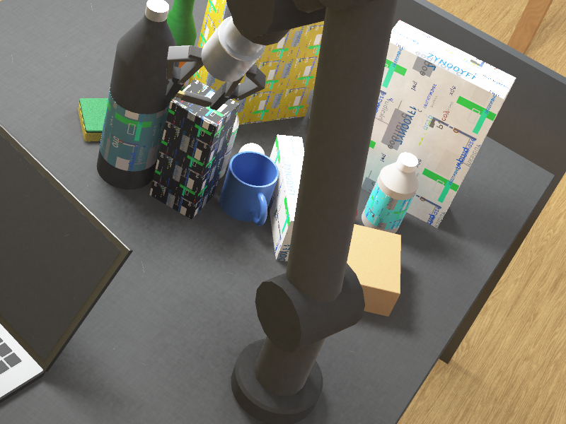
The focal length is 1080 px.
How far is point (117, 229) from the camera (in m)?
1.563
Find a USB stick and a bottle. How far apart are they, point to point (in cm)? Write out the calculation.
USB stick: at (194, 98), depth ~ 138.9 cm
Bottle: at (392, 194), depth ~ 162.3 cm
Gap in the image plane ~ 30.3 cm
Depth gap = 162.3 - 138.9 = 23.4 cm
Distance = sqrt(gap in the image plane**2 + depth gap**2) = sqrt(30.3**2 + 23.4**2) = 38.3 cm
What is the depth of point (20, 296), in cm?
137.9
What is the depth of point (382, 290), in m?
1.535
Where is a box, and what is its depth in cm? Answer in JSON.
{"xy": [433, 116], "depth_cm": 160.1}
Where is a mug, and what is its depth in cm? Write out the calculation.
Pixel: (245, 195)
Edges: (239, 220), (258, 153)
Span in pixels = sqrt((258 - 239)**2 + (220 - 153)**2) = 70 px
Real span ~ 10.6 cm
Depth = focal length * real span / span in pixels = 1080 * 10.6 / 70 = 163.5 cm
